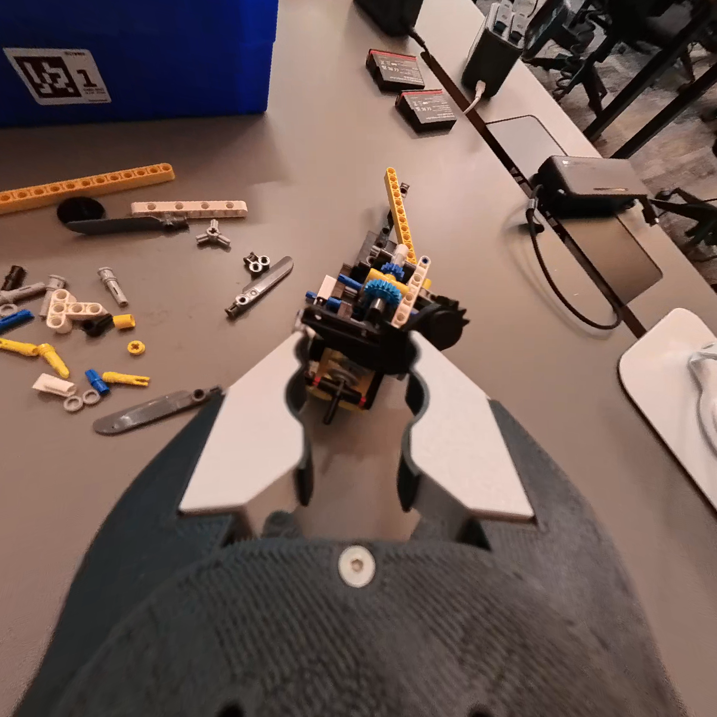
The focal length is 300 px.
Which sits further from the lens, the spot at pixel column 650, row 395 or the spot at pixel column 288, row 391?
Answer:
The spot at pixel column 650, row 395 lies farther out.
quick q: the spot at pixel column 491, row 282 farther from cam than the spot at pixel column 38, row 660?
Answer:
Yep
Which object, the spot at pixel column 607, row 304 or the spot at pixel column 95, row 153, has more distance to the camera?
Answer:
The spot at pixel column 607, row 304 lies farther out.
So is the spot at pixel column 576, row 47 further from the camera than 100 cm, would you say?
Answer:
Yep
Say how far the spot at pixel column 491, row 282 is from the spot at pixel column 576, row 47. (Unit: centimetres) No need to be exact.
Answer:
approx 323 cm
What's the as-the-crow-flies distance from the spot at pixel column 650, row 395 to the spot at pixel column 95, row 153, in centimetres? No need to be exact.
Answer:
My estimate is 48 cm.
